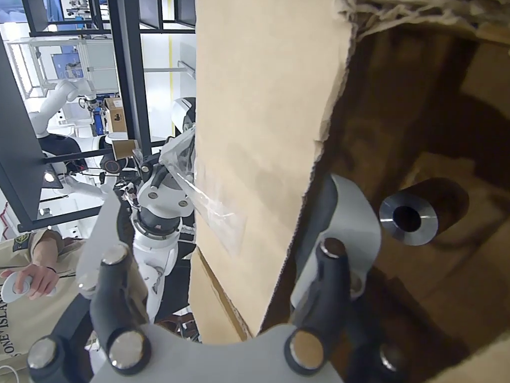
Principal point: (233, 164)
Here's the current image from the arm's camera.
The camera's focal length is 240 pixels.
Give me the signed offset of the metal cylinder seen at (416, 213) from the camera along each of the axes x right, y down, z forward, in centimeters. (12.9, 2.7, 16.0)
